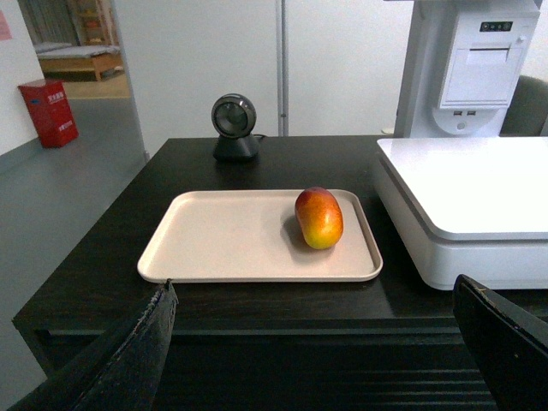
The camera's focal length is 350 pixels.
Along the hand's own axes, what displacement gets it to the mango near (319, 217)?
right by 4.2 centimetres / down by 16.4 centimetres / forward by 30.6 centimetres

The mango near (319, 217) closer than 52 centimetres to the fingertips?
yes

